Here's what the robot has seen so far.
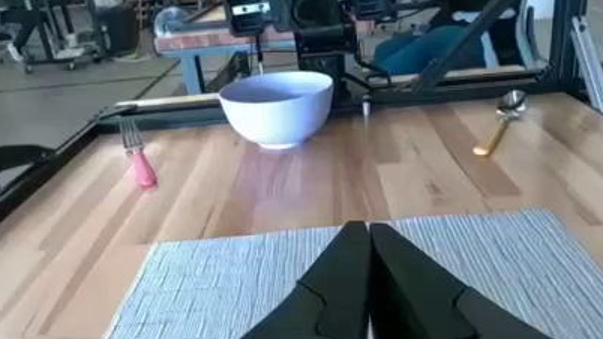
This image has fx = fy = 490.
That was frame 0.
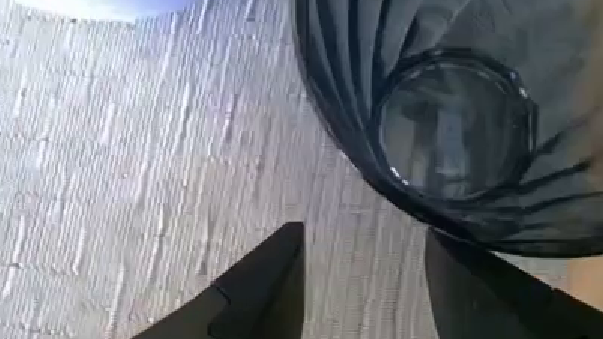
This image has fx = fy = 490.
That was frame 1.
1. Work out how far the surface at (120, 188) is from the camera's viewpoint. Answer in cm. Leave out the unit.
20.7
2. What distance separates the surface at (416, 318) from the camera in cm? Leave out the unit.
18.3
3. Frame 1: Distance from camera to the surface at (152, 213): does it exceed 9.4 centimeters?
Yes
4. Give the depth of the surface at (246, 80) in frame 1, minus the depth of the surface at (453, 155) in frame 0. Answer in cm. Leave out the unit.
-30.5
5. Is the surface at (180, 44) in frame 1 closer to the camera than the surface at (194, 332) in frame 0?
Yes
